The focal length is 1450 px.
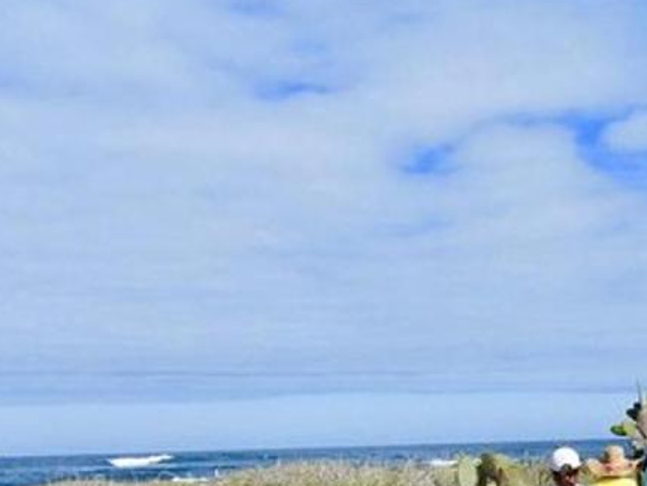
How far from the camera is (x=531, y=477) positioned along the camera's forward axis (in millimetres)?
15673

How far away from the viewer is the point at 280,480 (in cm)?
2736

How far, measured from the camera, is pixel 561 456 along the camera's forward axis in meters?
8.25

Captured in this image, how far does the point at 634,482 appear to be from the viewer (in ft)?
35.3

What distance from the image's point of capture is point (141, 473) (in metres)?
57.1
